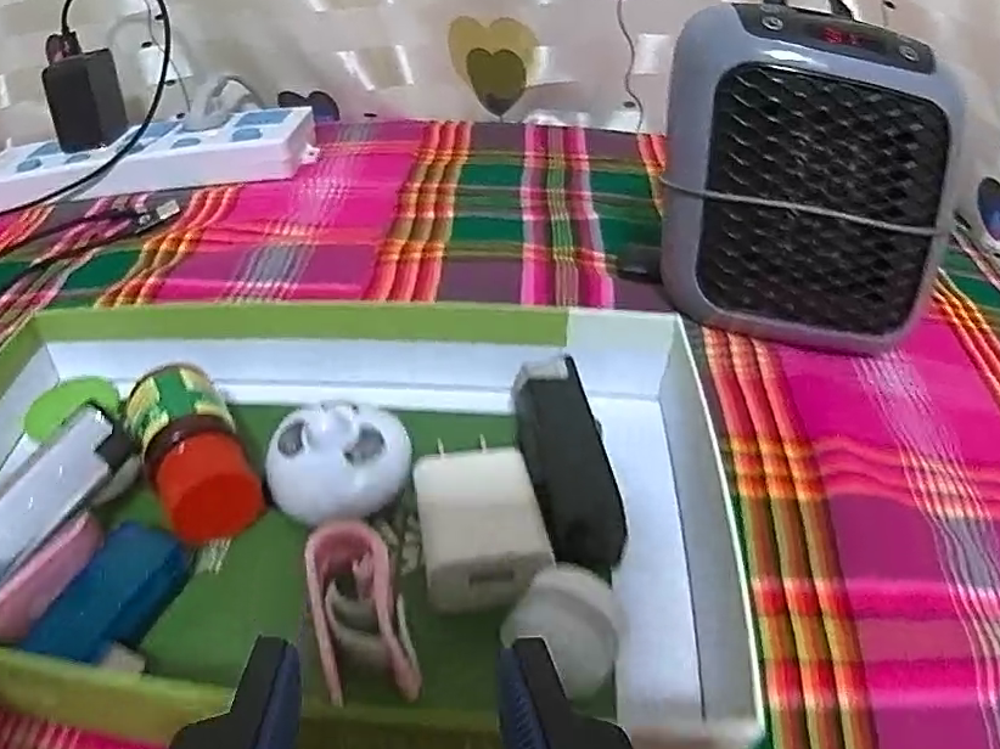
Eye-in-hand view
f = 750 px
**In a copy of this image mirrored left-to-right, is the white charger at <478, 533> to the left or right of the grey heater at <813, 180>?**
right

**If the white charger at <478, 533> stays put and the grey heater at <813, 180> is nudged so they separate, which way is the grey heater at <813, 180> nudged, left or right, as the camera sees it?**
right

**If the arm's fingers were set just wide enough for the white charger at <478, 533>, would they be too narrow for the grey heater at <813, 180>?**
yes

